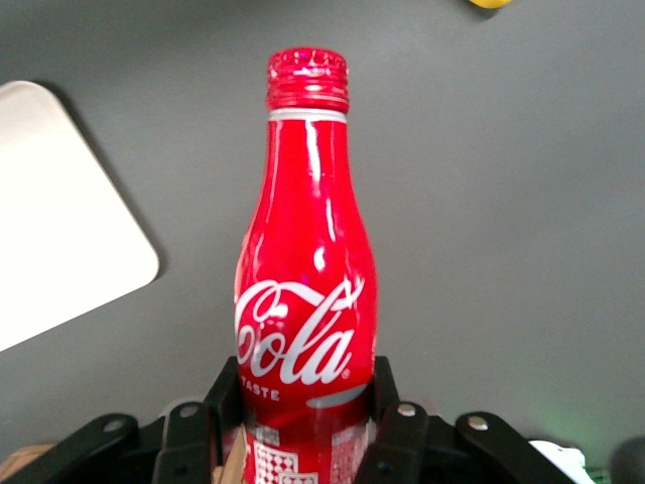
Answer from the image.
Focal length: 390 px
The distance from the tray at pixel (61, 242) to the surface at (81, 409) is 255 millimeters.
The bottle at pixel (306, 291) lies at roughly 113 millimeters from the camera.
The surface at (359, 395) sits 127 millimeters from the camera.
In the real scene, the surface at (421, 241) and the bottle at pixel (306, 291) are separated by 420 millimeters, point to point.
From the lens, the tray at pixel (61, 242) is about 481 millimeters away.
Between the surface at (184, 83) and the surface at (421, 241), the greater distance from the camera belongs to the surface at (421, 241).
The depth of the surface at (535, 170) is 493 millimeters.
